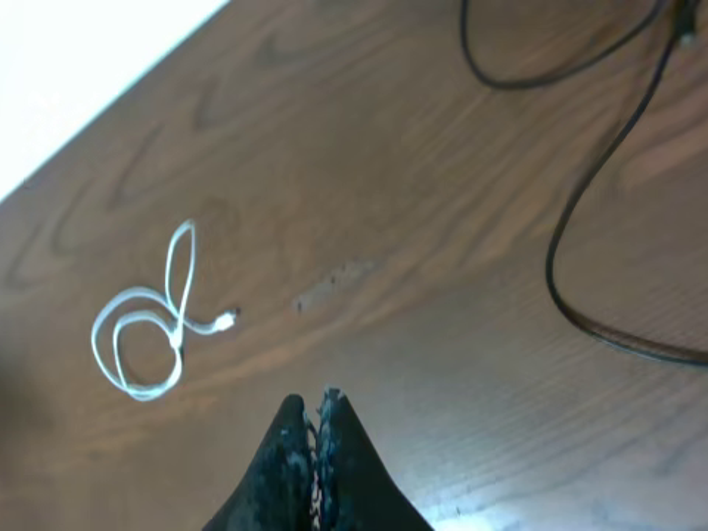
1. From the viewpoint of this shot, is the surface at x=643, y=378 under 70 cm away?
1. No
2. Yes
2
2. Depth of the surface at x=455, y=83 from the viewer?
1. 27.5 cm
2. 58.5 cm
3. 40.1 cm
3
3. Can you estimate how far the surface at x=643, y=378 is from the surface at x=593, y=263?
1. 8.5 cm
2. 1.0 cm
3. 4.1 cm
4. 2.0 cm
1
